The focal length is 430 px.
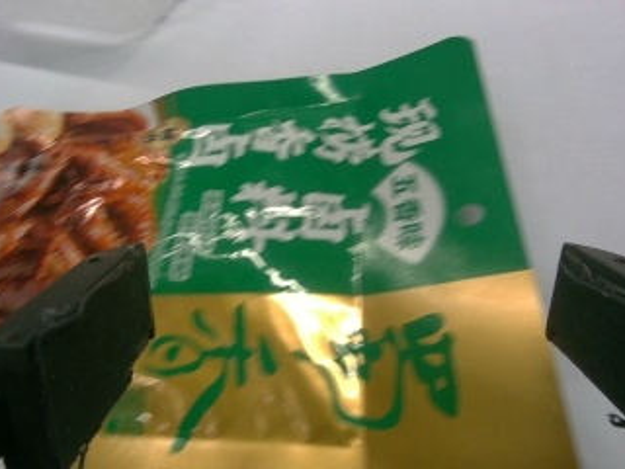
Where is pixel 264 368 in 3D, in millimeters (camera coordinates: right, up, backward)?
(-15, -42, -134)

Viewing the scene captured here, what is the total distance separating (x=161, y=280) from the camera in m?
0.15

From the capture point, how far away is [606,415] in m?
0.13

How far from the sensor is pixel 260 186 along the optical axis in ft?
0.54

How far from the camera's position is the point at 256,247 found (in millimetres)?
153

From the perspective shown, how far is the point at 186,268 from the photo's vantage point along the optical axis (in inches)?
5.98

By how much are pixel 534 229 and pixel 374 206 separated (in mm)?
62

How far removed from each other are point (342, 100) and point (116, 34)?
0.18 m

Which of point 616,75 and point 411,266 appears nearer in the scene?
point 411,266

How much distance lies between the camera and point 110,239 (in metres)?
0.16

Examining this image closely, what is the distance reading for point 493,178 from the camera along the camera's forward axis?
14.2 cm

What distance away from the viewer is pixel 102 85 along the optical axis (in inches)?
9.63

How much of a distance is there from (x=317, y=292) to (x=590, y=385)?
0.296ft

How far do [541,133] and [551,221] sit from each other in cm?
4.5

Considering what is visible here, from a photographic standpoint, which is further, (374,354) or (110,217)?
(110,217)

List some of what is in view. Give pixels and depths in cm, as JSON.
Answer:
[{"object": "flat snack packet", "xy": [329, 294], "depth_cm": 14.3}]

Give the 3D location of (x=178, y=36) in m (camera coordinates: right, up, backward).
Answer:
(-0.082, 0.122, -0.260)

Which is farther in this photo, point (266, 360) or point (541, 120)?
point (541, 120)
